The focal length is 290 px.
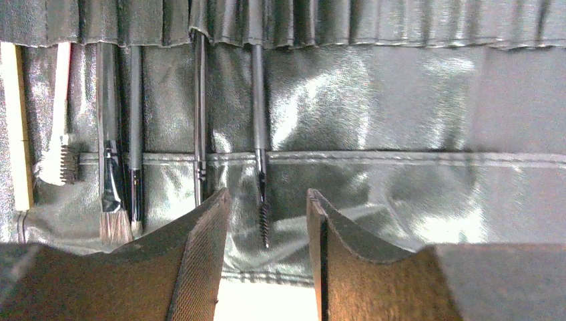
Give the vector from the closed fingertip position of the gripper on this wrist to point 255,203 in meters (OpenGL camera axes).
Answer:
(-0.008, -0.006, -0.014)

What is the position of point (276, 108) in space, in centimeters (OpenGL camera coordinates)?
(-0.2, 2.7, -15.7)

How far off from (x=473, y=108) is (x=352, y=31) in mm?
76

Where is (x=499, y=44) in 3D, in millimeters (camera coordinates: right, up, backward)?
(112, 59, -146)

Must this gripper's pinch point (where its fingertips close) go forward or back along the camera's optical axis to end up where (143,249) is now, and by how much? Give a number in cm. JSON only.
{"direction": "back", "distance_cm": 7.7}

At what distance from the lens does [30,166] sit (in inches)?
6.59

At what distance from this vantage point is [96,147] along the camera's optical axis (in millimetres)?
167

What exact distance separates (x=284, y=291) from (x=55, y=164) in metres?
0.151

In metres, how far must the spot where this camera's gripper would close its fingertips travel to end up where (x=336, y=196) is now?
0.038

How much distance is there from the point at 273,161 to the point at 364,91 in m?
0.062

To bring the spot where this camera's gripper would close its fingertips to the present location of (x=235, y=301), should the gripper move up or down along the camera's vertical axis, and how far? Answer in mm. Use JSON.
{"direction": "down", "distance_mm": 68}

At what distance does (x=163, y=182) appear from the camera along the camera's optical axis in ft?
0.544

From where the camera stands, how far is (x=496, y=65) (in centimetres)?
14.8

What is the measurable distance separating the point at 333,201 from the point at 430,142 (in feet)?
0.201

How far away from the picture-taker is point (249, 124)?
159 millimetres

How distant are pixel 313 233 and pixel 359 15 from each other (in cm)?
11.2

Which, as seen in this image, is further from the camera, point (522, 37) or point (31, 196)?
point (31, 196)

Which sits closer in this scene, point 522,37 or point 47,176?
point 522,37

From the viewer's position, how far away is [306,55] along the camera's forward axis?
0.153 metres

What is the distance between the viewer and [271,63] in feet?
0.506

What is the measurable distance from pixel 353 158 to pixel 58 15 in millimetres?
179

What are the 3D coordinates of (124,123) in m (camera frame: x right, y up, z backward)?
(-0.089, 0.020, -0.162)

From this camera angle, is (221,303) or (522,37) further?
(221,303)

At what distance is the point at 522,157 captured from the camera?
15.1cm

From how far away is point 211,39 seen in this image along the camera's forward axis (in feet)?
0.501
